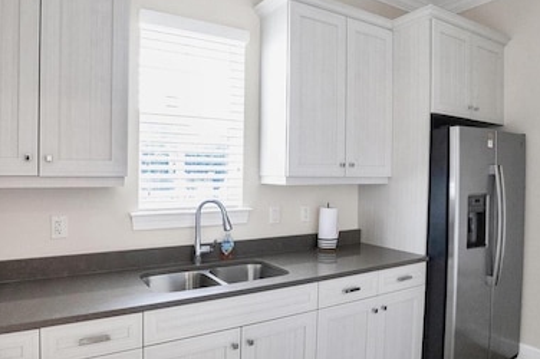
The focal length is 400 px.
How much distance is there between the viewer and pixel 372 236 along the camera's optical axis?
3215 millimetres

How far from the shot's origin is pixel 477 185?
2.80m

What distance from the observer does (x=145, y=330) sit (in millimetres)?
1712

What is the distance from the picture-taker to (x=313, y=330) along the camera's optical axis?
2.24 m

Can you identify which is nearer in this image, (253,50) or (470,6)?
(253,50)

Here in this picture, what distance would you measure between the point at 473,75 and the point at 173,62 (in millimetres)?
2172

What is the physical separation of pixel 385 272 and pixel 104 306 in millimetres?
1699

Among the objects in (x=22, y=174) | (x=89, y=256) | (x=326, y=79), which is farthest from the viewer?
(x=326, y=79)

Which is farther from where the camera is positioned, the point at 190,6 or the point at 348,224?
the point at 348,224

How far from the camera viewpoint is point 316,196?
10.1 feet

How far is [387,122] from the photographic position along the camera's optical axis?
3006 millimetres

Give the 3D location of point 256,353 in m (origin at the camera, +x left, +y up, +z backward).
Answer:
(0.07, -0.88, -2.03)

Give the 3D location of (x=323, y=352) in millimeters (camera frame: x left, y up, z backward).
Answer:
(-298, -977, -2291)

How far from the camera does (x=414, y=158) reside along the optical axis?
2.90 metres

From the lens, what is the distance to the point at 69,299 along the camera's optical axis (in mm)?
1721

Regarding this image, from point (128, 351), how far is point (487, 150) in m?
2.56

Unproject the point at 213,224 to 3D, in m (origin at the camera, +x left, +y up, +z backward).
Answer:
(0.37, -0.29, -2.57)

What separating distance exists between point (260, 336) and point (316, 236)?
1.15m

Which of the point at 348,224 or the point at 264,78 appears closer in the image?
the point at 264,78

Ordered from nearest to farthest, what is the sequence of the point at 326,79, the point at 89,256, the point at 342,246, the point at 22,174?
the point at 22,174 → the point at 89,256 → the point at 326,79 → the point at 342,246

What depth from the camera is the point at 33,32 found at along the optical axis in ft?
5.65

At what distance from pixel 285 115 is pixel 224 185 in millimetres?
604

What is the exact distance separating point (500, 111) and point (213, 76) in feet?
7.57
